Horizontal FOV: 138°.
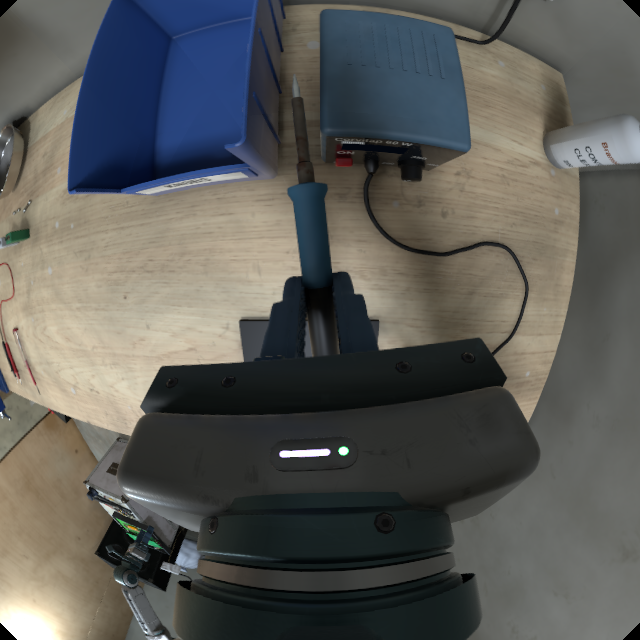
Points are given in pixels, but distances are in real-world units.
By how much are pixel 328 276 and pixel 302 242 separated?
2.4cm

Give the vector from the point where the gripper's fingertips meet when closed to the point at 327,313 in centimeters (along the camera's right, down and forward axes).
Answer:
(0.5, 1.6, -0.9)

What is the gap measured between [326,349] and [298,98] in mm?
153

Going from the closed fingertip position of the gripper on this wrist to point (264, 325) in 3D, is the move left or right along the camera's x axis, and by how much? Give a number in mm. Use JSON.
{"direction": "left", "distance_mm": 58}

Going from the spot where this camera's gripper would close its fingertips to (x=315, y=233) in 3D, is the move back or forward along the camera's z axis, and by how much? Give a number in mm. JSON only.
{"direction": "back", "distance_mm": 25}

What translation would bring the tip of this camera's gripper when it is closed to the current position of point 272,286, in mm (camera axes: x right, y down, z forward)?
(-48, -15, 107)

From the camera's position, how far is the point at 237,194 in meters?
0.237

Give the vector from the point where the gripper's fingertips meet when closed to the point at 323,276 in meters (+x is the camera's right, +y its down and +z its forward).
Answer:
(0.003, -0.005, -0.016)

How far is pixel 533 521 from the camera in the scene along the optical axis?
0.602 metres

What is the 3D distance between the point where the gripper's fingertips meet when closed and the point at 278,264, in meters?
0.113

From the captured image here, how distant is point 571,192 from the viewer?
0.214 m

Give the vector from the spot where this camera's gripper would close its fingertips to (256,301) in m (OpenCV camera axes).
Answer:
(-0.067, 0.000, 0.112)

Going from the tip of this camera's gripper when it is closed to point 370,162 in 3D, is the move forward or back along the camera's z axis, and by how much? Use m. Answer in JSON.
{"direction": "forward", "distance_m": 0.042}

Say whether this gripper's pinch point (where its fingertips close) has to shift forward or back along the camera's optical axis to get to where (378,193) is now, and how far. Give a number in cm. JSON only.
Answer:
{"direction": "forward", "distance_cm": 7.3}

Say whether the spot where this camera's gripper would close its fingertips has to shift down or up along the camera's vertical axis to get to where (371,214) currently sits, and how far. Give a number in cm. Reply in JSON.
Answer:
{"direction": "up", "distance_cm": 8.1}

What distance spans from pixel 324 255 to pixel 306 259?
0.010 m

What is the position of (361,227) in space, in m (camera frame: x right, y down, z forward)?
(0.041, -0.091, 0.248)

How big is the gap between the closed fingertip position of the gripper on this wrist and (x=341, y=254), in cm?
10.7

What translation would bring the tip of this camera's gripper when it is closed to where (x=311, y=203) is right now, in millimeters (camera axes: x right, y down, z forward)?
(-4, -42, -31)

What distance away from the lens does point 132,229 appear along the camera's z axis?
0.807ft
